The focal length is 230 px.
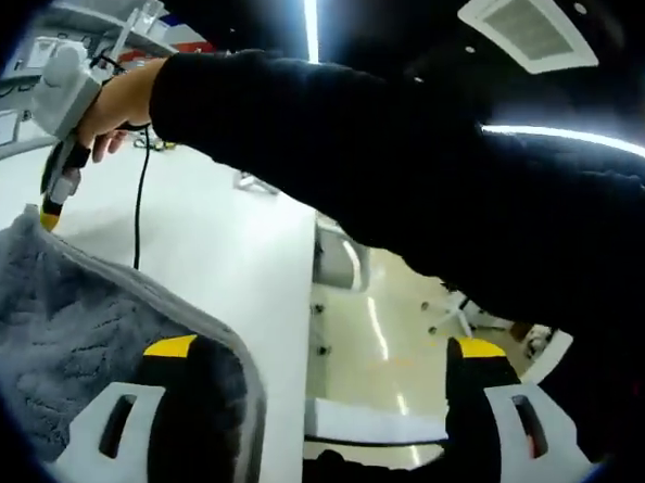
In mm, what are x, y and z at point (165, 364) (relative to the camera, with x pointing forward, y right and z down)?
(68, -64, 51)

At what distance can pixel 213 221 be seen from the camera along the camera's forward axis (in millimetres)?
321

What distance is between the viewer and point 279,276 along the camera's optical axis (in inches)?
10.25

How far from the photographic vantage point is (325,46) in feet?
9.972

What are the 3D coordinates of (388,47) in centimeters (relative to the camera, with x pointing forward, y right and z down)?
(249.0, 101.1, -297.5)

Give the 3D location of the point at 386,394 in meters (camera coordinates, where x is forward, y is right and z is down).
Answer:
(1.087, 0.367, 0.887)

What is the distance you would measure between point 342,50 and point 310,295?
4.475 metres

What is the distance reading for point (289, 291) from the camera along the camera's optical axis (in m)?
0.241

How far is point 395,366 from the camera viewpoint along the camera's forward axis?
4.267 feet

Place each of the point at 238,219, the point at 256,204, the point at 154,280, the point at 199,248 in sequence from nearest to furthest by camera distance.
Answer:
1. the point at 154,280
2. the point at 199,248
3. the point at 238,219
4. the point at 256,204

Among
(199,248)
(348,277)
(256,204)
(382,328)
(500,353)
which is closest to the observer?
(500,353)

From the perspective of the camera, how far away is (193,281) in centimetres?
19.5

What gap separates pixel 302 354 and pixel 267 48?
5.270m

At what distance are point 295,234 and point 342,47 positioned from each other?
4.258m

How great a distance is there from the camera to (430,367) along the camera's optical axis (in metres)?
1.335

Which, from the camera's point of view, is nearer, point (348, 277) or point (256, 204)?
point (256, 204)

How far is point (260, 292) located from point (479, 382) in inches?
7.96

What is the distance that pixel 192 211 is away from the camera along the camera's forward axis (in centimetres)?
33.0

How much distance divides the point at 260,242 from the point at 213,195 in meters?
0.195

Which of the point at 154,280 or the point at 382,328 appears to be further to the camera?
the point at 382,328

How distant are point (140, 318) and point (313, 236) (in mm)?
315

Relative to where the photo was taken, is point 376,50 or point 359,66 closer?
point 376,50

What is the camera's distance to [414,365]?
133.6 cm
